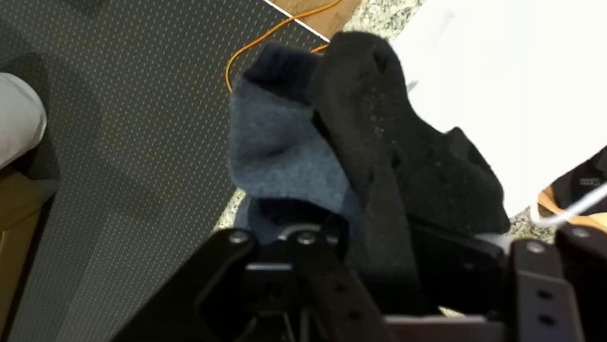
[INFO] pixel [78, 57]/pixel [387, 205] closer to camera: pixel [387, 205]
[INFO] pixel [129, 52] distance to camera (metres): 1.7
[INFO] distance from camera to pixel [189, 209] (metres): 1.9
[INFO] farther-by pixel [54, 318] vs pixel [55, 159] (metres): 0.4
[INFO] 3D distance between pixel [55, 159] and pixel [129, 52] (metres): 0.6
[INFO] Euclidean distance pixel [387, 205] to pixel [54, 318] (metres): 2.7
